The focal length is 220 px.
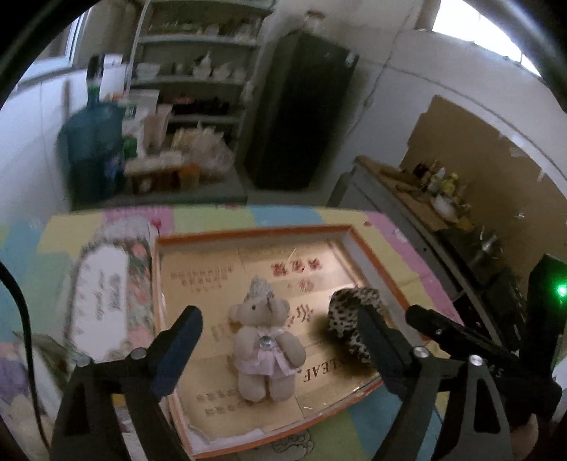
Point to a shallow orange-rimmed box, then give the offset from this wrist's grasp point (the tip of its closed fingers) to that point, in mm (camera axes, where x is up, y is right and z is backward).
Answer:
[358,245], offset (40, 124, -205)

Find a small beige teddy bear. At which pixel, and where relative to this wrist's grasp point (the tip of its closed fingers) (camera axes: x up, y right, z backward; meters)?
[264, 346], offset (-0.049, -0.014, -0.042)

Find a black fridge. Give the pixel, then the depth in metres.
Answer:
[301,110], 1.471 metres

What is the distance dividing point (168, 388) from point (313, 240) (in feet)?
0.957

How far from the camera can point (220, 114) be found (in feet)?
4.982

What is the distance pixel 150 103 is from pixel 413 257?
1246 millimetres

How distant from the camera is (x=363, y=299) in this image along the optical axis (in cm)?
22.8

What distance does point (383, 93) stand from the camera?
1.281 m

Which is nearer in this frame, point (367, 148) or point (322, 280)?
point (322, 280)

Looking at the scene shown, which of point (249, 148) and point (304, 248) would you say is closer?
point (304, 248)

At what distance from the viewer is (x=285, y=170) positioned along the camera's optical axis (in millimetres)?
1859

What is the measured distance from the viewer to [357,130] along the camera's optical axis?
1.617m

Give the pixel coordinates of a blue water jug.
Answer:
[94, 149]

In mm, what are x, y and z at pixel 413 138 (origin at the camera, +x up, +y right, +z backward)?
(752, 909, -1160)

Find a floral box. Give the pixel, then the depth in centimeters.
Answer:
(110,294), 13.4 centimeters

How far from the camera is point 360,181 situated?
1.054m

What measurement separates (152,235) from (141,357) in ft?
0.782

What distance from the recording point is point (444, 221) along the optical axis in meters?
0.825

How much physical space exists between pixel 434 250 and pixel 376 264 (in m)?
0.620

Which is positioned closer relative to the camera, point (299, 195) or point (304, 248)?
point (304, 248)

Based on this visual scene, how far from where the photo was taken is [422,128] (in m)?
1.071

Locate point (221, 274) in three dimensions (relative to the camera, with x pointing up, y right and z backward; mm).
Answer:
(-31, -70, -250)
